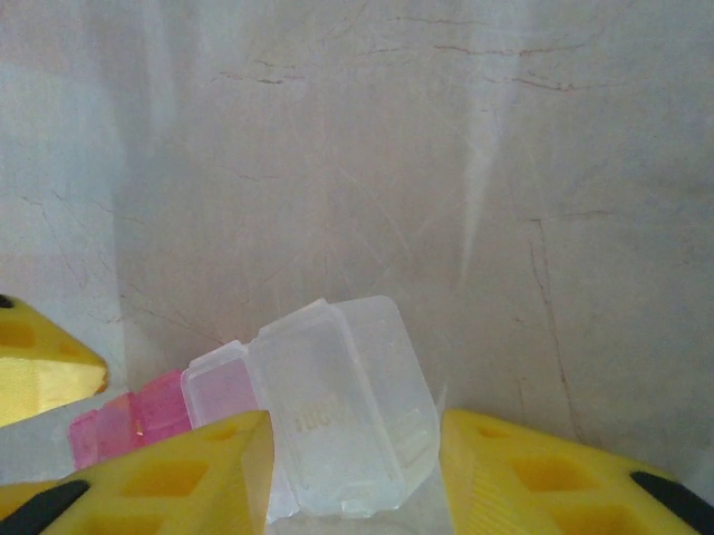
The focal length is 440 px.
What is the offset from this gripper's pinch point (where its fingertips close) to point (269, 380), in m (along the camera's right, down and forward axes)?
(-0.019, -0.011, 0.002)

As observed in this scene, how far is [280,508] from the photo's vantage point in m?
0.10

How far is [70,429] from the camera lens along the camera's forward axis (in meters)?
0.16

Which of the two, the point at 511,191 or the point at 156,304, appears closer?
the point at 511,191

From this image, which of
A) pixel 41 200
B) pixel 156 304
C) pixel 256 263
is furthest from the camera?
pixel 41 200

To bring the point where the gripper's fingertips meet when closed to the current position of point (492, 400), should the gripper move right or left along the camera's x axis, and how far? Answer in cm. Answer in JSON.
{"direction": "right", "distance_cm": 2.7}

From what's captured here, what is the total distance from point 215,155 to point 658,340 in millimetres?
122

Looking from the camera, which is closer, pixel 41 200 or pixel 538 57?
pixel 538 57

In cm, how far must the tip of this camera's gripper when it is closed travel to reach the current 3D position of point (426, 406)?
1.6

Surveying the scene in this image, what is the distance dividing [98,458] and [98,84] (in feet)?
0.47

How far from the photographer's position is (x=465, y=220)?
89mm

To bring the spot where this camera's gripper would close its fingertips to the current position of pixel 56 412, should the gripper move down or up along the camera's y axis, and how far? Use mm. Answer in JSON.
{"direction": "down", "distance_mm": 40}

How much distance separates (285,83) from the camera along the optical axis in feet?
0.38

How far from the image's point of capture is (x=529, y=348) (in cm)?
8.4

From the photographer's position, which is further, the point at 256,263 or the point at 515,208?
the point at 256,263

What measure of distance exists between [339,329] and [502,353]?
0.03 metres

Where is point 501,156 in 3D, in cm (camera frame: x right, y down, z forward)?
(2.9, -2.2, 8.4)

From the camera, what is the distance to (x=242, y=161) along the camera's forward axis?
129mm

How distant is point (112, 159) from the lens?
176 millimetres

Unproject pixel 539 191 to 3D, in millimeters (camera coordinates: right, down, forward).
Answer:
(35, -14, 81)

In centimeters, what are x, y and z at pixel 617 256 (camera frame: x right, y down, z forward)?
(4.5, -0.2, 7.4)

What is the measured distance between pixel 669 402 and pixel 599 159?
0.137 feet

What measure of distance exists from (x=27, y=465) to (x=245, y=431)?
0.875 ft

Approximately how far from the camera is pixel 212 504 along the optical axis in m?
0.06

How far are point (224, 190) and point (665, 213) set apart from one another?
0.11 m

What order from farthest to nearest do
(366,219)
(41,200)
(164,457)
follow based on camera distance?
(41,200) → (366,219) → (164,457)

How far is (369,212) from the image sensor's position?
0.10 m
